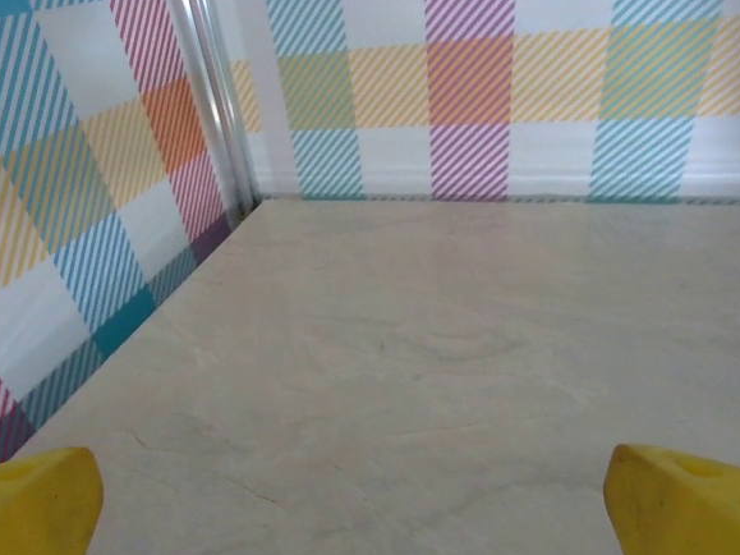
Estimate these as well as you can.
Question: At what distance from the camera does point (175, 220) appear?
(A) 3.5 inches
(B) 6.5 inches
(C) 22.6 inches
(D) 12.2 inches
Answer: (C)

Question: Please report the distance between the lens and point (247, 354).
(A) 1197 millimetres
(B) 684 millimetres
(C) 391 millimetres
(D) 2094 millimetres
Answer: (C)

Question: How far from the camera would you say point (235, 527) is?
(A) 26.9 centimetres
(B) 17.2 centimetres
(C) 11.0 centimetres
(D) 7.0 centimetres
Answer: (A)

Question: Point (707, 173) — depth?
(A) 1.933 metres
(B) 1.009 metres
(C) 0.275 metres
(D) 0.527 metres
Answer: (D)

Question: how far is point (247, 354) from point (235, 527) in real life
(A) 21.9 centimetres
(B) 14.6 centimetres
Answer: (B)

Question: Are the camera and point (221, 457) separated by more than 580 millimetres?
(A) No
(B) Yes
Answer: (A)

